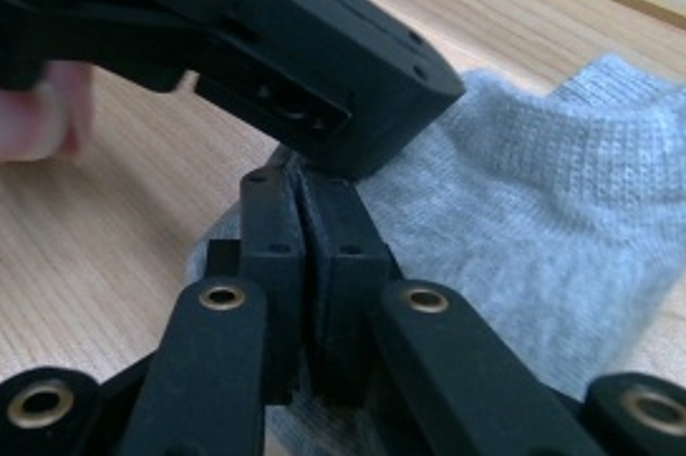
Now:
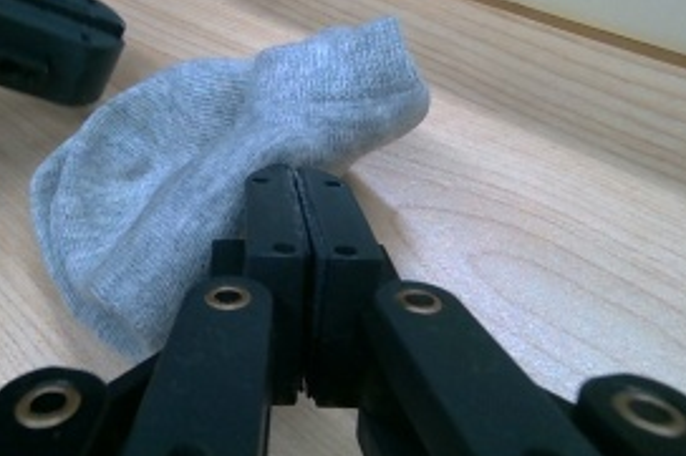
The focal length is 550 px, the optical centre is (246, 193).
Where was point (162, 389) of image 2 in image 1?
on the gripper
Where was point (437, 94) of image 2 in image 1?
hidden
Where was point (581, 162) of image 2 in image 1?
out of view
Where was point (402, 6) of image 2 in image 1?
[610, 34]
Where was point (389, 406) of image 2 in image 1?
on the gripper
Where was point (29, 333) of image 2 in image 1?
hidden
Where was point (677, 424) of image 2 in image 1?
on the gripper
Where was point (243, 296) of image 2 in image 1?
on the gripper
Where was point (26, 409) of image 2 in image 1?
on the gripper
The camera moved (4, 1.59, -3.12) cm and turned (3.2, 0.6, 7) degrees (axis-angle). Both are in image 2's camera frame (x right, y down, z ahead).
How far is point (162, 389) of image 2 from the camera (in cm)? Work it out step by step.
Match in image 1: it moves with the camera, so can't triangulate
Estimated depth ≈ 5.5 cm
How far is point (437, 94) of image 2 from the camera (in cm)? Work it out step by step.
Match in image 1: hidden, so can't triangulate
Estimated depth ≈ 15.7 cm
